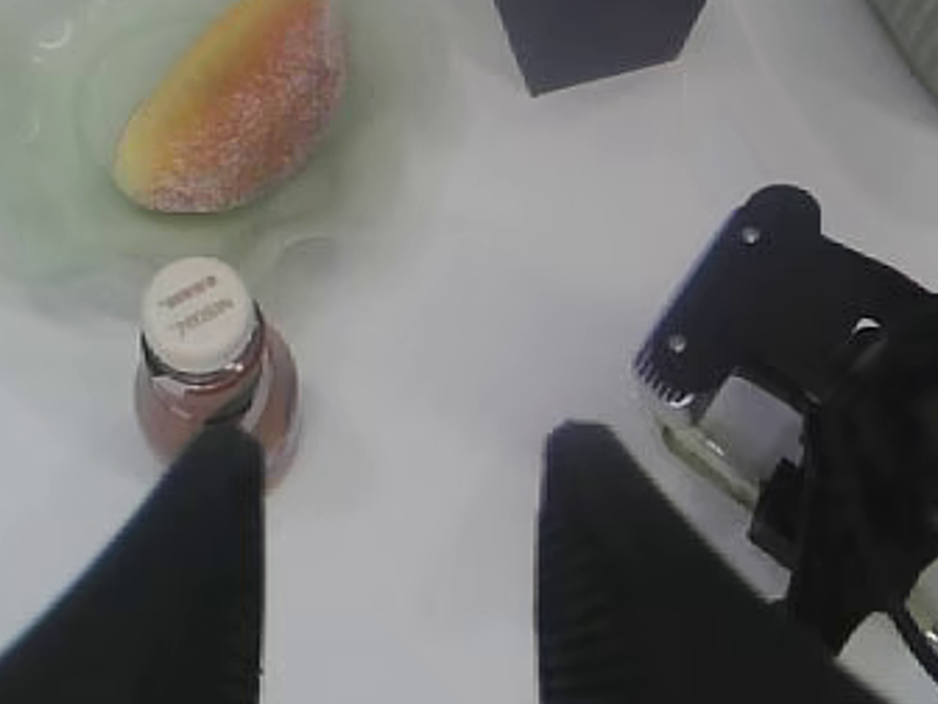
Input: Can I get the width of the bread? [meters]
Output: Maybe 0.064 metres.
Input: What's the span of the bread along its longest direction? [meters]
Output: That's around 0.109 metres.
